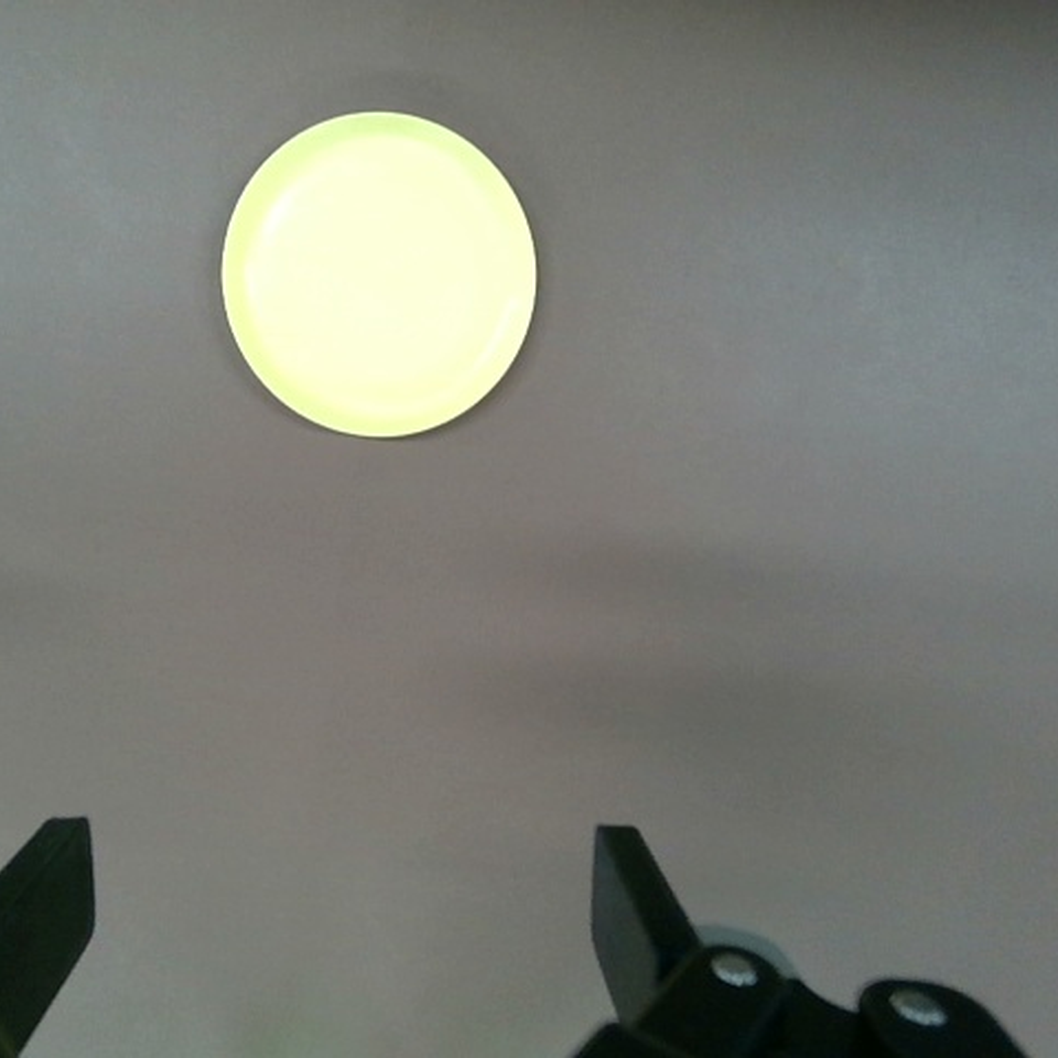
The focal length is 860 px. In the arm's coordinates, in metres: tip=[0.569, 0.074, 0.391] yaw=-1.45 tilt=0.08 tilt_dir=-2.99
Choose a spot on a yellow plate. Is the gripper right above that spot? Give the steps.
Yellow plate: at (378, 274)
Where the gripper would land: (384, 506)
Offset right in the image ≈ -0.002 m
Offset up in the image ≈ 0.143 m
Image right, in the arm's axes = (cos(yaw), sin(yaw)) = (cos(-1.45), sin(-1.45)) = (0.121, -0.993)
Image up, in the arm's axes = (-sin(yaw), cos(yaw)) = (0.993, 0.121)
Move = offset right × image right + offset up × image up = -0.002 × (0.121, -0.993) + 0.143 × (0.993, 0.121) = (0.142, 0.019) m
New position = tip + move = (0.569, 0.074) + (0.142, 0.019) = (0.711, 0.093) m
Length of the move = √(0.142² + 0.019²) = 0.143 m
Lined up (within 0.02 m)? 0.143 ≥ 0.02, so no
